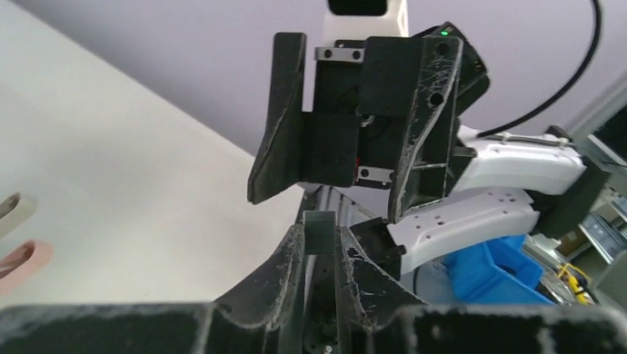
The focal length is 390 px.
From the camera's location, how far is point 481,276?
30.31 inches

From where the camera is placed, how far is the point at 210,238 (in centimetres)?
53.7

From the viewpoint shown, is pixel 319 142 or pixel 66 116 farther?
pixel 66 116

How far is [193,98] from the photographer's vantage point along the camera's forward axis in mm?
773

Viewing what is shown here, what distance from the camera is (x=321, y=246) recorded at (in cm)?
14.7

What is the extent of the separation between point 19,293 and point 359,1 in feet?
1.242

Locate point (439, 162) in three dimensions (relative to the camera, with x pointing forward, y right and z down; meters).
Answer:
(0.241, 0.078, -0.009)

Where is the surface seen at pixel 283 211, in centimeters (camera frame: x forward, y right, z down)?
(68.4, -5.1, 6.1)

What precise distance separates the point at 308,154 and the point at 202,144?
1.501ft

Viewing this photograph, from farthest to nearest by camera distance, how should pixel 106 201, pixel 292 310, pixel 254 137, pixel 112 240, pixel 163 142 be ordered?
1. pixel 254 137
2. pixel 163 142
3. pixel 106 201
4. pixel 112 240
5. pixel 292 310

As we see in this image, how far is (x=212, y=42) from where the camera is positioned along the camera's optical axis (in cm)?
71.9

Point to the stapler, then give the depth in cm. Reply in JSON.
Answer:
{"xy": [6, 225], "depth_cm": 34.6}

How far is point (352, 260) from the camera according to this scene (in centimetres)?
10.4

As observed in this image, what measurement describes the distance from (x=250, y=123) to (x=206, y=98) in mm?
95

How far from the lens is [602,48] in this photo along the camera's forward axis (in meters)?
0.646

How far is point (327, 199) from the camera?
797 millimetres

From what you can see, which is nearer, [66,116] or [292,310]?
[292,310]

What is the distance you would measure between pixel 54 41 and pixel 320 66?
595 millimetres
